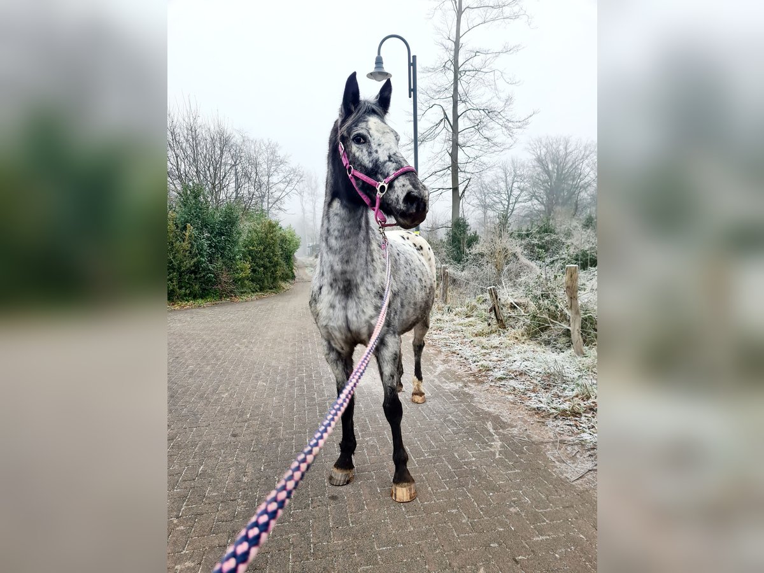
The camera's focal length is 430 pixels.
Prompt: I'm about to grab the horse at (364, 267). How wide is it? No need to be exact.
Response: Approximately 2ft.

